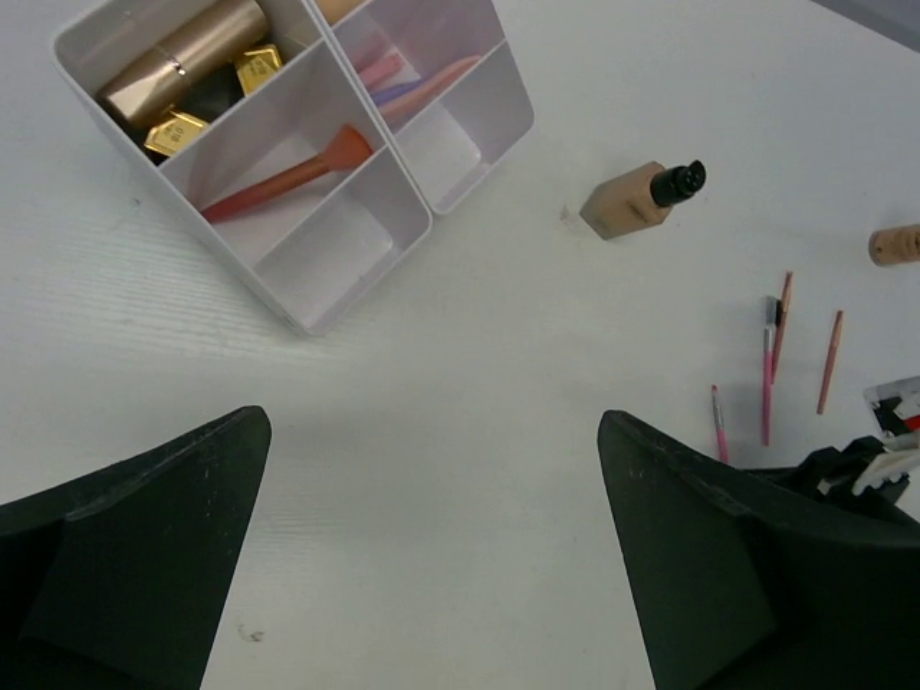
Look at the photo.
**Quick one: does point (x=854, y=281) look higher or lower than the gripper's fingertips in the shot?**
Higher

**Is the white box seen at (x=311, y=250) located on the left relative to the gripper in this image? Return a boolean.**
True

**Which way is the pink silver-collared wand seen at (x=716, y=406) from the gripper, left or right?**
Right

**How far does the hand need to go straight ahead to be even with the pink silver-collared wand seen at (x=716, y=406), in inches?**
7.4 in

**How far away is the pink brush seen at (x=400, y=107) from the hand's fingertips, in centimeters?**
24.9 cm

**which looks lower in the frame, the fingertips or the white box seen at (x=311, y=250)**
The fingertips

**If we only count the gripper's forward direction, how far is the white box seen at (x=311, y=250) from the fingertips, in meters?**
0.191 m

